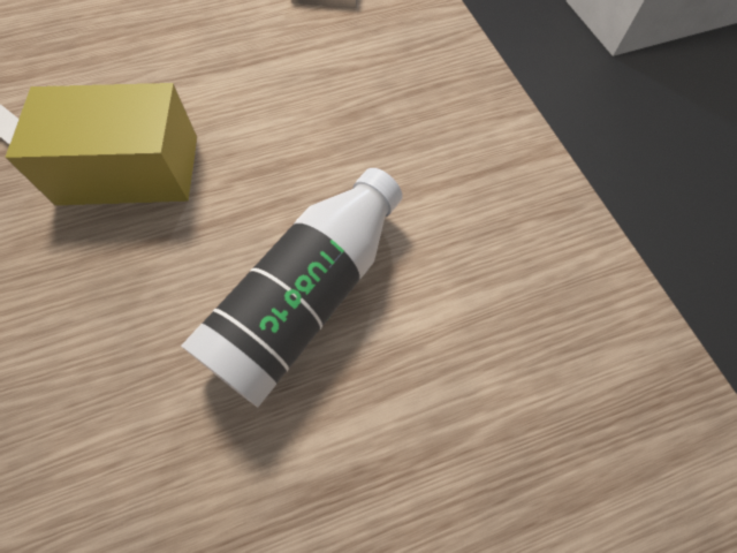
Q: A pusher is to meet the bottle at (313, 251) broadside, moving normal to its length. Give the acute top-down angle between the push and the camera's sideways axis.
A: 34°
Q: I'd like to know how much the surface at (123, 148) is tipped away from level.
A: 2°
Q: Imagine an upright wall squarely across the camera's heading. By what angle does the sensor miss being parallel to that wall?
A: 64°
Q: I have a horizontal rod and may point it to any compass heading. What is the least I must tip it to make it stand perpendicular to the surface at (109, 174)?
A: 0°
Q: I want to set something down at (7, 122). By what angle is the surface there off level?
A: 0°
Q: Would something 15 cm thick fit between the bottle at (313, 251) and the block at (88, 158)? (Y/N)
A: N
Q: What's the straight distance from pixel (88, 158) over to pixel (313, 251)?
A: 15 cm
